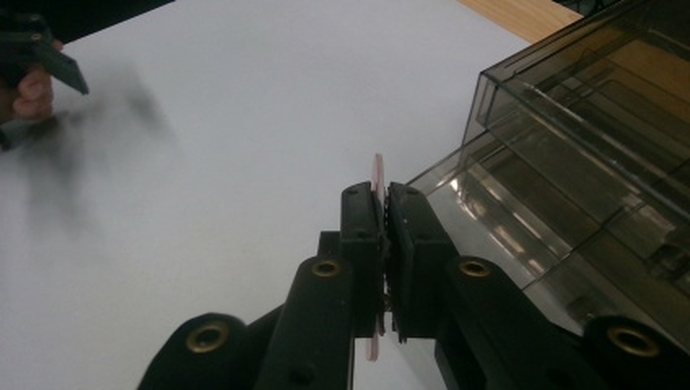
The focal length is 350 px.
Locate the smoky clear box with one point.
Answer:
(568, 187)

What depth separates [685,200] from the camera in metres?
0.121

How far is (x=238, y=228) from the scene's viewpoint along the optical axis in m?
0.256

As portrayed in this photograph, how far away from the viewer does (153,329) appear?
225mm

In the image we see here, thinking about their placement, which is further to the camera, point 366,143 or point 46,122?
point 46,122

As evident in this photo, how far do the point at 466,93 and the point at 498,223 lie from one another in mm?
124

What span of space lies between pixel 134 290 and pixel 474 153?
0.784 ft

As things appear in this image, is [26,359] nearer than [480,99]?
No

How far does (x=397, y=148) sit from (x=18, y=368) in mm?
292

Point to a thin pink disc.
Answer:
[376,174]

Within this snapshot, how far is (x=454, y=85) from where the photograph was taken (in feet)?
1.001

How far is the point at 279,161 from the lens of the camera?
0.284 m

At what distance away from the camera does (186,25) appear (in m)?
0.408

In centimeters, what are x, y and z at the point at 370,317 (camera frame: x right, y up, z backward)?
(0.6, -2.8, -8.0)

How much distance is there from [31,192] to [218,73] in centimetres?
19.3

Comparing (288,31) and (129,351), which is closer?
(129,351)

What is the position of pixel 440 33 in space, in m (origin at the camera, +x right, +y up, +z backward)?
(0.095, 0.159, -0.344)

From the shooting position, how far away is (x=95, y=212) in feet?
0.917

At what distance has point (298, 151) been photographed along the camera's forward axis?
28.7cm
